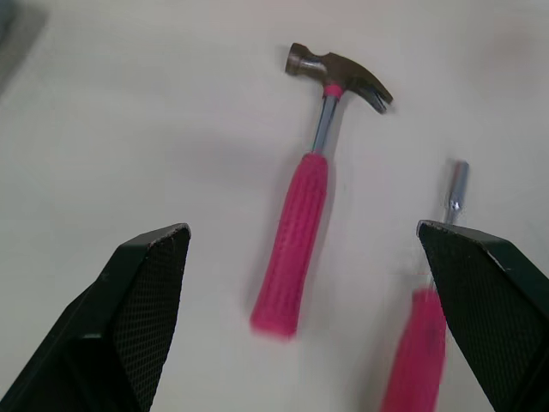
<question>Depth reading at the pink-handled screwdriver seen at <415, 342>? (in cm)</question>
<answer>approximately 16.8 centimetres</answer>
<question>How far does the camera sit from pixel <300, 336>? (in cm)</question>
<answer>approximately 16.9 centimetres</answer>
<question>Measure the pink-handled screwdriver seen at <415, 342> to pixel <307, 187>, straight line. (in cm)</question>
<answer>approximately 9.7 centimetres</answer>
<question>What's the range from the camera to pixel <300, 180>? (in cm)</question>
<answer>approximately 18.6 centimetres</answer>
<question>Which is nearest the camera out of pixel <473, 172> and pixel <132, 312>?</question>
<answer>pixel <132, 312></answer>
